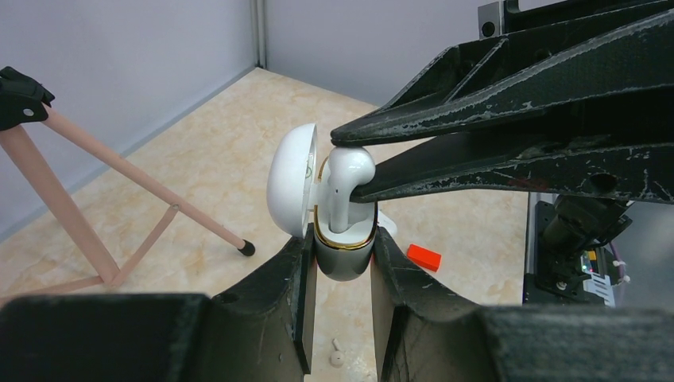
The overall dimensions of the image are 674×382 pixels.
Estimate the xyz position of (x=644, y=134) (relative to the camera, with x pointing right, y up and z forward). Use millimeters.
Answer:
(87, 16, 98)

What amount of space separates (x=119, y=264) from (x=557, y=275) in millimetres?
647

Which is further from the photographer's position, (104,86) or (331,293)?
(104,86)

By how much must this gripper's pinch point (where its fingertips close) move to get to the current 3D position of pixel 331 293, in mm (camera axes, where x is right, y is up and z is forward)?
(-16, -123, 331)

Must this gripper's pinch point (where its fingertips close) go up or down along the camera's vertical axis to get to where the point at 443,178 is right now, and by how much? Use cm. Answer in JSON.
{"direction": "up", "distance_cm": 2.3}

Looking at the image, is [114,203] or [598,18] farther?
[114,203]

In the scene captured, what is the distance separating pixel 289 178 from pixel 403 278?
0.159 feet

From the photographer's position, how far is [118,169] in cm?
32.2

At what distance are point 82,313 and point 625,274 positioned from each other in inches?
28.22

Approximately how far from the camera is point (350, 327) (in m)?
0.45

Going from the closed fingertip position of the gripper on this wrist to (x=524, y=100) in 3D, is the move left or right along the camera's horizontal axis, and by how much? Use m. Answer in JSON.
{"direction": "right", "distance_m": 0.053}

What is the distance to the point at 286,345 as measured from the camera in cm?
7.1

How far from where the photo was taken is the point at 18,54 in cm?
45.6

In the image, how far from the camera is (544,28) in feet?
0.39

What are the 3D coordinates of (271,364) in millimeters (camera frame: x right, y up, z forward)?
(-13, -31, 60)

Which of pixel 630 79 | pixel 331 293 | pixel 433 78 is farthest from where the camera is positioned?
pixel 331 293

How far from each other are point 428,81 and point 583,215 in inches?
18.30

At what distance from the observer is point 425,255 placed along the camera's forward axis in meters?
0.53

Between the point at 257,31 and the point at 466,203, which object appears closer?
the point at 466,203

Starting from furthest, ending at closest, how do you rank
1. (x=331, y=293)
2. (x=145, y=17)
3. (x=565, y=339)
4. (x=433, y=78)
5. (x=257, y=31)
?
(x=257, y=31) > (x=145, y=17) > (x=331, y=293) > (x=433, y=78) > (x=565, y=339)

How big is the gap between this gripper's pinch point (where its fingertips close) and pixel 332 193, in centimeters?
4.1

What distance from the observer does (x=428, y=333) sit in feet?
0.15

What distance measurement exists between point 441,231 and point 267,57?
2.245 ft

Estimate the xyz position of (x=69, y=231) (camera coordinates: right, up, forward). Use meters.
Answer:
(-0.277, -0.041, 0.345)

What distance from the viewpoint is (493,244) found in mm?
573

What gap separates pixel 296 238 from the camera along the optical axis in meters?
0.12

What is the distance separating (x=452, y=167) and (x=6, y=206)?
64.9 cm
